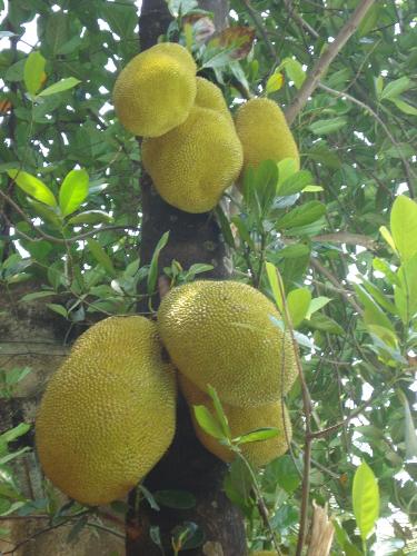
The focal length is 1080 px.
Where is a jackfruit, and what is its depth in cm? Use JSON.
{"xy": [107, 411], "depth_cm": 194.5}
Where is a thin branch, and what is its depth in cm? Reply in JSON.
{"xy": [336, 284], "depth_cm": 285.0}
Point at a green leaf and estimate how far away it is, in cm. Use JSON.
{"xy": [365, 499], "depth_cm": 168.4}
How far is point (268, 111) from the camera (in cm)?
255.5
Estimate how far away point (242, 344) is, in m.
1.943
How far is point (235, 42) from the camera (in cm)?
255.0
